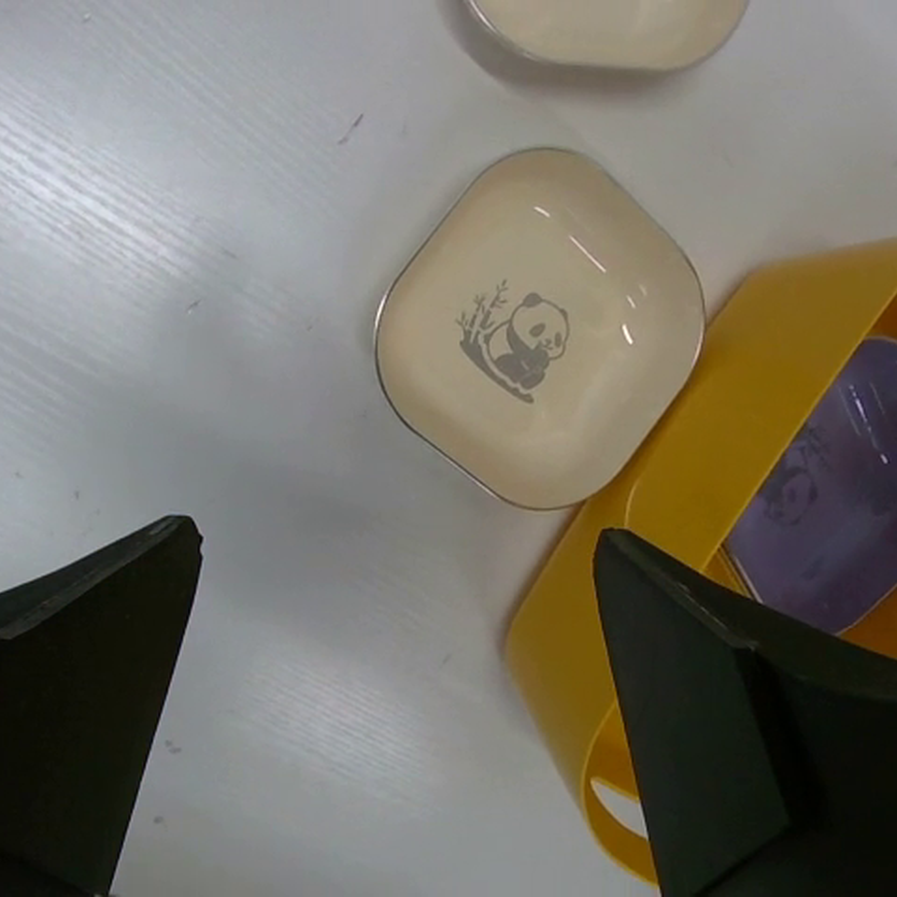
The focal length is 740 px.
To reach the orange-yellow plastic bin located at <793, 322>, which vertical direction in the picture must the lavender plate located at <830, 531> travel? up
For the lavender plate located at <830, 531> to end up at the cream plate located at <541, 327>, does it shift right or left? left
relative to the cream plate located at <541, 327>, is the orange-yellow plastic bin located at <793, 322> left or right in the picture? right
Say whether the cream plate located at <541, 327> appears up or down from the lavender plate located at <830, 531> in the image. up
